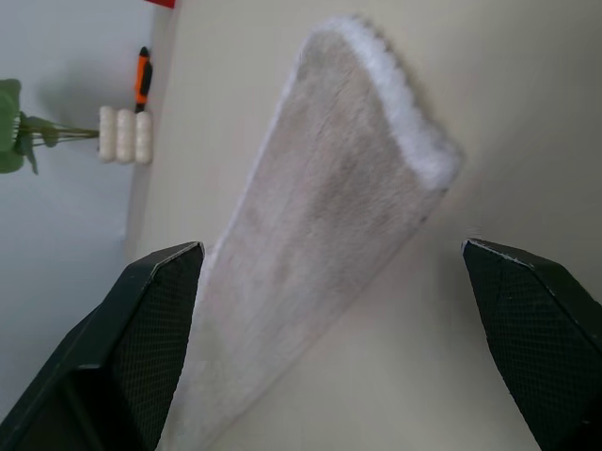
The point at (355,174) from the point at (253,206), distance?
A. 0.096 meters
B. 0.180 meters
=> A. 0.096 meters
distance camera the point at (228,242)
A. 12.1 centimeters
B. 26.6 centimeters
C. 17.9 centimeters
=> B. 26.6 centimeters
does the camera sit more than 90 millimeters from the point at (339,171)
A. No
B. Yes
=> B. Yes
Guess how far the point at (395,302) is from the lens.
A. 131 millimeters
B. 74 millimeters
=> A. 131 millimeters
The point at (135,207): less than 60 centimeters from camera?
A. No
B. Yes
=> A. No
